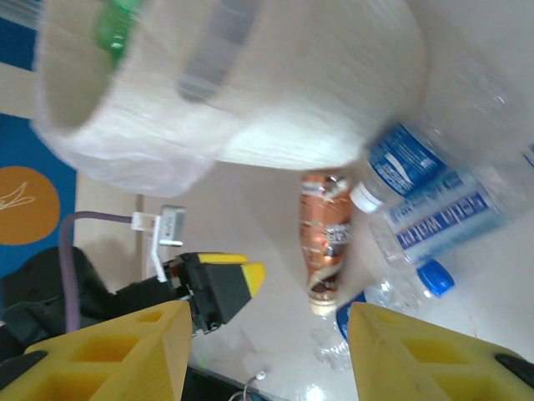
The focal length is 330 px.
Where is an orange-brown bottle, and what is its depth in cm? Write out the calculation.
Pixel: (325, 195)
Edges: (326, 172), (326, 310)
Span in the image = 310 - 172 = 138 px
Real span ≈ 15.8 cm
Depth = focal length · real span / span in the image = 330 · 15.8 / 138 = 37.8 cm
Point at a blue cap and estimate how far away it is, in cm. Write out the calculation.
Pixel: (436, 279)
Edges: (424, 285), (445, 270)
Span in the image = √((445 - 424)² + (285 - 270)²) = 26 px
Real span ≈ 2.3 cm
Depth = focal length · real span / span in the image = 330 · 2.3 / 26 = 29.2 cm
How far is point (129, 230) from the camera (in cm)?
82.7
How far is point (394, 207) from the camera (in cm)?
30.5
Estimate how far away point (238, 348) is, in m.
0.513
